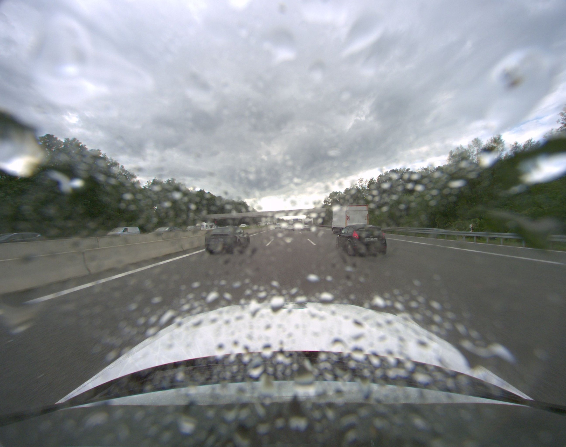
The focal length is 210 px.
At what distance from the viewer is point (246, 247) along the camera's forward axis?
45.6 feet

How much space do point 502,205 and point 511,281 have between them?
2016 cm

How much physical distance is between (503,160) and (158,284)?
28323mm

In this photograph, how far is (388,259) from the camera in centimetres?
844

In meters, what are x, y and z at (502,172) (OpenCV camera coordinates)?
(18.77, -4.29, 18.42)

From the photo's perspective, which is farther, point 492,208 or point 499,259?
point 492,208

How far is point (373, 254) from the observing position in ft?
27.1

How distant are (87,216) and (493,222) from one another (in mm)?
69865

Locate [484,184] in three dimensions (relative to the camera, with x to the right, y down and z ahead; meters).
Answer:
(17.80, -3.33, 19.07)

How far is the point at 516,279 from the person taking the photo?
17.3ft

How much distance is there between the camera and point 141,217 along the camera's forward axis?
6040 cm

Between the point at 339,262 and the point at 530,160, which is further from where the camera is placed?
the point at 530,160

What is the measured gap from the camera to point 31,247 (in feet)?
29.6

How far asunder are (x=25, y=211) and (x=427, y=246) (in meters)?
53.3

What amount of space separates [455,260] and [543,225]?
39.4 ft

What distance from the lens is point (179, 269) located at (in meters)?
7.29

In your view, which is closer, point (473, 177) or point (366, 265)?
point (366, 265)

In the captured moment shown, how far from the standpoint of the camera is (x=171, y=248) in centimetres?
1167

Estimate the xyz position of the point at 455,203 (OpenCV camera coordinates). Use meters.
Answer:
(17.28, -1.89, 21.71)

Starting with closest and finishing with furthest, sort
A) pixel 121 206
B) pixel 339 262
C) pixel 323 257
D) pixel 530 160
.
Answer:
pixel 339 262
pixel 323 257
pixel 530 160
pixel 121 206

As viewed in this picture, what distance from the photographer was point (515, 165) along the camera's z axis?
18.6 m

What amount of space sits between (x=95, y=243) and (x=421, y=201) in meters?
30.4

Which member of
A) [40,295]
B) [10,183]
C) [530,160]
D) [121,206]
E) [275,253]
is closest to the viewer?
[40,295]
